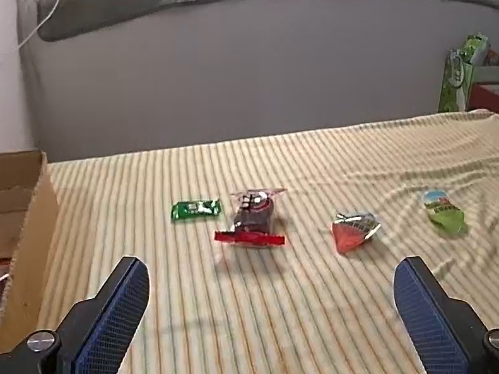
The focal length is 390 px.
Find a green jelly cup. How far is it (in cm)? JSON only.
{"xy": [445, 212], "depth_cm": 32.4}
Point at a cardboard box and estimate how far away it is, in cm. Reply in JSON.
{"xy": [27, 244], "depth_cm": 22.4}
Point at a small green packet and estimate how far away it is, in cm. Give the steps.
Location: (195, 209)
Edge pixels: (170, 212), (222, 207)
Apparent span = √((222 - 170)² + (212 - 207)²) = 52 px
True span ≈ 4.8 cm
Depth = focal length × true span / apparent span = 390 × 4.8 / 52 = 36.0 cm
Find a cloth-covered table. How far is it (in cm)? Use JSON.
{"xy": [279, 370], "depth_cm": 20.6}
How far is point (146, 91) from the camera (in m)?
0.831
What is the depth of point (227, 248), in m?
0.311
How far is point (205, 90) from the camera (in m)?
0.873
